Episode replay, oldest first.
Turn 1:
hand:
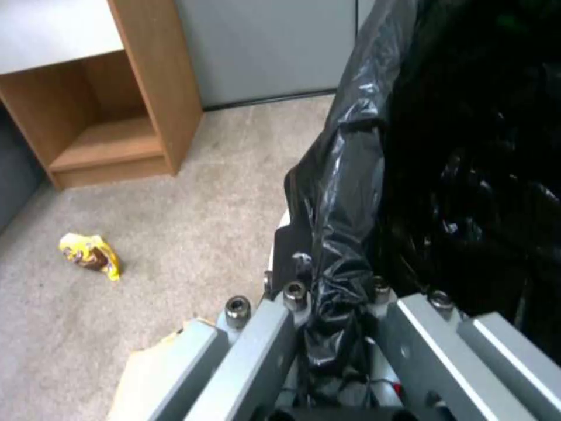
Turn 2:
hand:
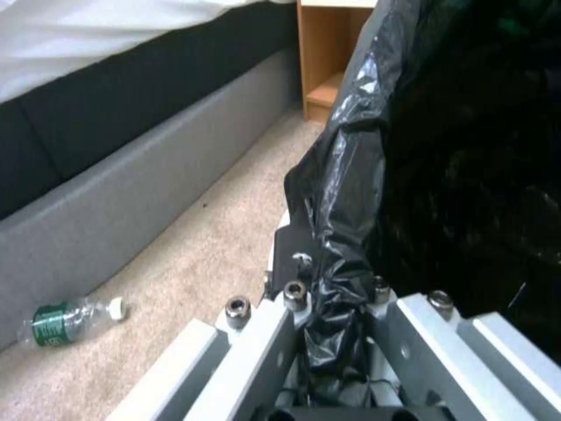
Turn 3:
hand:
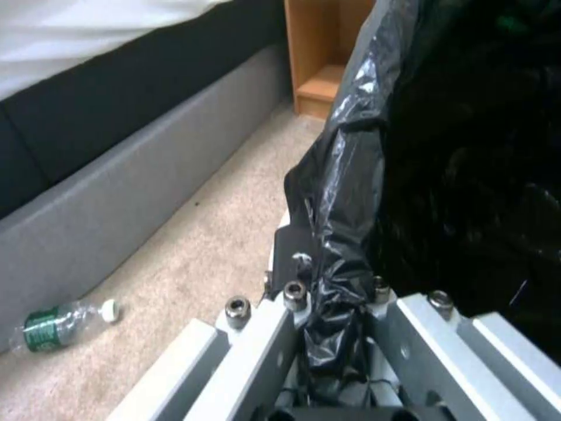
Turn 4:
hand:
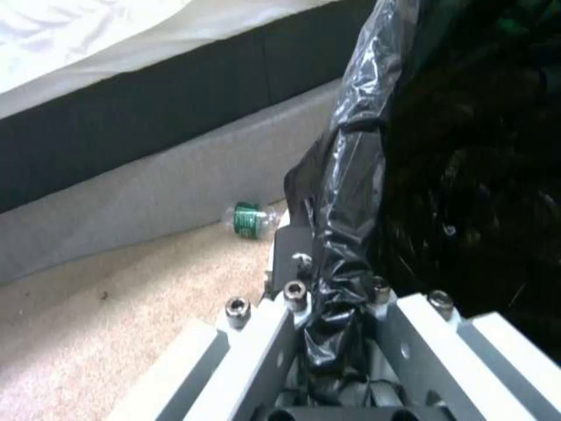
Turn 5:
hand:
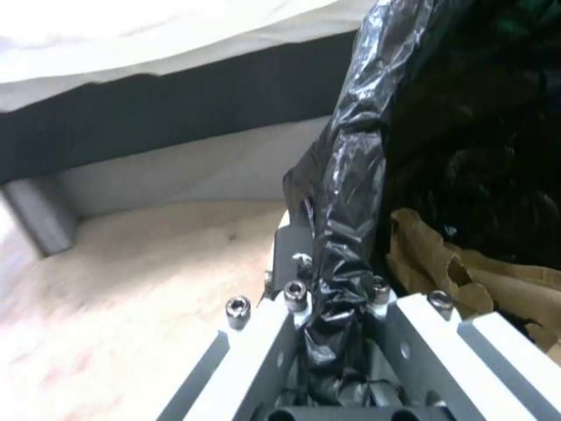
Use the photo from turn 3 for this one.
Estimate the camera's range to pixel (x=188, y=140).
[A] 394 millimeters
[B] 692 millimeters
[B]
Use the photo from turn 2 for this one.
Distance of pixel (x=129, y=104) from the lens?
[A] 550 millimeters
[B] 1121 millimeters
[A]
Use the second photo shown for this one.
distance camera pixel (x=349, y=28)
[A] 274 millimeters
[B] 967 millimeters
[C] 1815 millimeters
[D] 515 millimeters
[B]
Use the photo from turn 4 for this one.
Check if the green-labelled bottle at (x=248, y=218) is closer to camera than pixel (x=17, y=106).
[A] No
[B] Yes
[A]
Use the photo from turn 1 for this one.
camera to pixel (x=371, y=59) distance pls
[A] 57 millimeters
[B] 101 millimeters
[B]
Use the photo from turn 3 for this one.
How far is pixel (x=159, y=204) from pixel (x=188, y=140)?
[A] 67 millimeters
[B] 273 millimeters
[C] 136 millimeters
[C]
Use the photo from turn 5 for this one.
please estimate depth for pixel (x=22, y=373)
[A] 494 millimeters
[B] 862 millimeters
[A]
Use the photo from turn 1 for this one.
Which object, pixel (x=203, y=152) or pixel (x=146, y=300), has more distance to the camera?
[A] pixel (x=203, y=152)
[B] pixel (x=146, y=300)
[A]
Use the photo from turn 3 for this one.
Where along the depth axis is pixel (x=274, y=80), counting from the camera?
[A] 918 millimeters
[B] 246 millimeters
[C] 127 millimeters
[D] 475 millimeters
[A]
